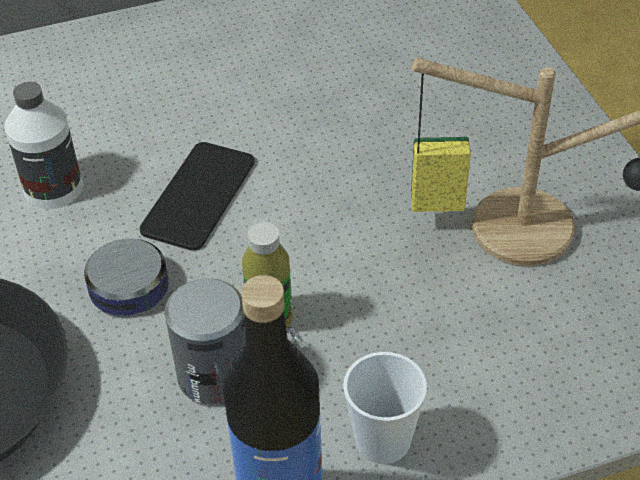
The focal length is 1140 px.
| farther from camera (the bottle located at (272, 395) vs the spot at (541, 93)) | the spot at (541, 93) |
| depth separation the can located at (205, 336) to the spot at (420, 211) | 20.0cm |
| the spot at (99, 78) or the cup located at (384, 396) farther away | the spot at (99, 78) |
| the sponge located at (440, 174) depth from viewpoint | 118.9cm |
